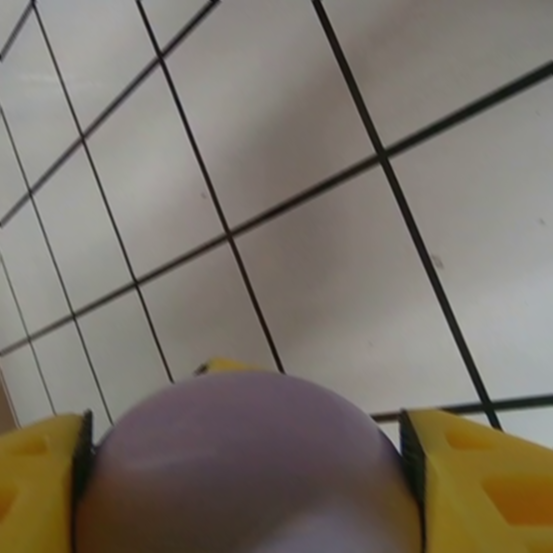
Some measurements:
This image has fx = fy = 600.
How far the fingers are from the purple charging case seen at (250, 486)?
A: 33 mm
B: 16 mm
B
